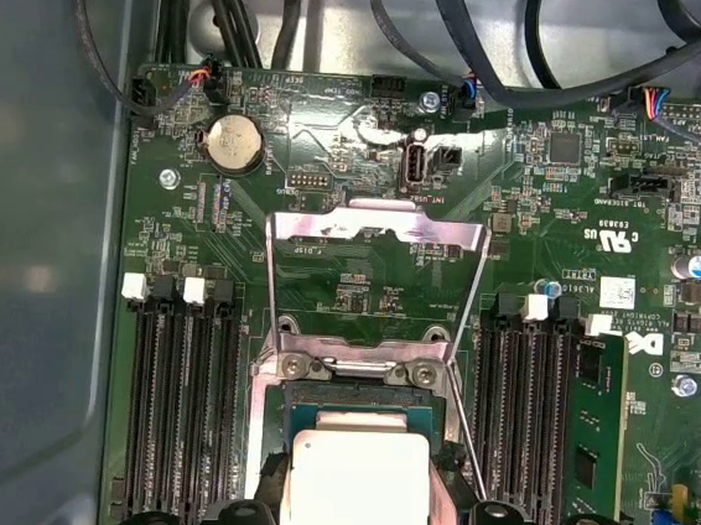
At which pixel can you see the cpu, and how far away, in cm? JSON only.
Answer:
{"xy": [356, 483], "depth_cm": 15.1}

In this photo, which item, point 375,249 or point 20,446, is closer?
point 20,446

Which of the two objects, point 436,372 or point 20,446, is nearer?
point 20,446

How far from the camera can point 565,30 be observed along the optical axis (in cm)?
20.4

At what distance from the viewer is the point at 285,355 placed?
17.3 cm

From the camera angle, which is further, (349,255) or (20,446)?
(349,255)

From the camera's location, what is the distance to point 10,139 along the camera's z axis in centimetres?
11.7

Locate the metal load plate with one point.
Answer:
(377, 227)

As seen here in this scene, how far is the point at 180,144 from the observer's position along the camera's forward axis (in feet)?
0.596

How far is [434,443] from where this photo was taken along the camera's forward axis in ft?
0.523

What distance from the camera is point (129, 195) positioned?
180 mm

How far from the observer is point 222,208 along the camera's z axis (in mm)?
181

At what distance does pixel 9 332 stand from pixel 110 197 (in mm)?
66

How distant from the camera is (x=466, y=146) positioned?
18.6cm

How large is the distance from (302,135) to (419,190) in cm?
4.8

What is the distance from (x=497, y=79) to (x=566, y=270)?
75 mm

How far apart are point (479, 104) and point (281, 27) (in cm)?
8.6

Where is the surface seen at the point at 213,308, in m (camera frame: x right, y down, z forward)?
(-0.049, 0.017, 0.172)

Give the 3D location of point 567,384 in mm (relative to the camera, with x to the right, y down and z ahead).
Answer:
(78, 44, 178)
